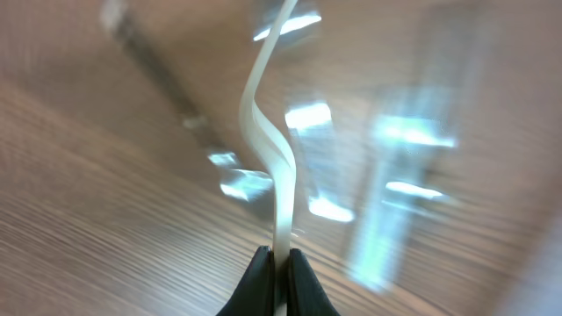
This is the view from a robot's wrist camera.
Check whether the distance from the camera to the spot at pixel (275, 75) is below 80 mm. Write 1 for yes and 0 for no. 0
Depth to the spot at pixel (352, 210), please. About 215 mm from the camera.
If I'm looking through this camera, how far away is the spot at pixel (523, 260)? I'd say 228 mm.
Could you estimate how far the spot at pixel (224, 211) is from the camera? Roughly 210 mm from the viewpoint.
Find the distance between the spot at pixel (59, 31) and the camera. Close to 187 mm.
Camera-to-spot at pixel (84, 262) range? Around 211 mm.
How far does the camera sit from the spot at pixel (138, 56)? 192 mm or so.
